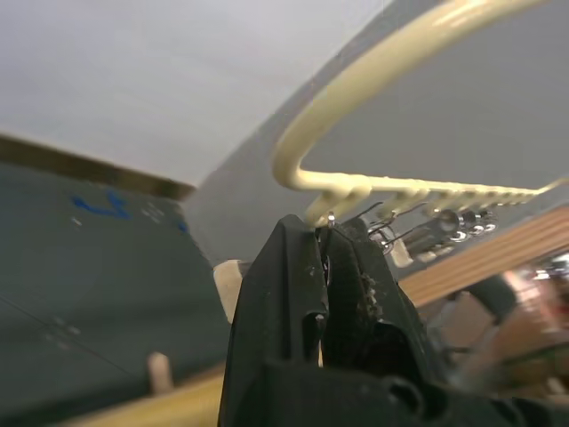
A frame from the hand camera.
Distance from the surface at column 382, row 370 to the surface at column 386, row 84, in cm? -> 5.2 centimeters
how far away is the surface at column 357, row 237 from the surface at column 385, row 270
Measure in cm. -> 1.1 centimeters
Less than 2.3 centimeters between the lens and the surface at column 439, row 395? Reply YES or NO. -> NO
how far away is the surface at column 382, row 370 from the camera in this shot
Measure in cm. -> 6.3 centimeters
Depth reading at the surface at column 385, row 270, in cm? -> 7.3 centimeters
